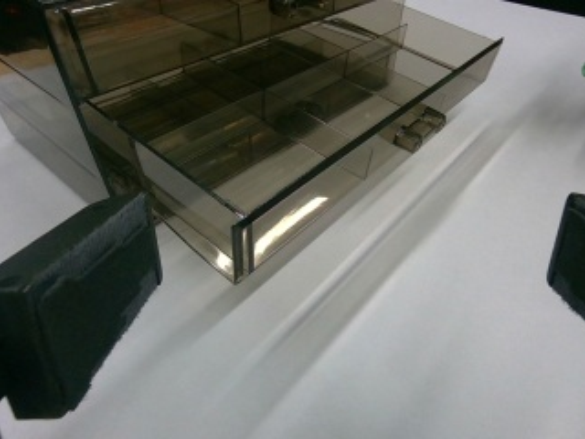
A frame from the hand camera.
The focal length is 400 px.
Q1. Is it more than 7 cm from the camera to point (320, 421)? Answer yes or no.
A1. Yes.

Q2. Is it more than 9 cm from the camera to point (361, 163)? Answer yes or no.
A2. Yes.

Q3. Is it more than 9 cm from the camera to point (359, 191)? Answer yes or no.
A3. Yes.

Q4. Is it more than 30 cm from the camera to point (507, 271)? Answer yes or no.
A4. No.

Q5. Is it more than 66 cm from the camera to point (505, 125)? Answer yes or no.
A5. No.

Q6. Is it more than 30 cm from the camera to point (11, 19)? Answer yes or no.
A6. No.

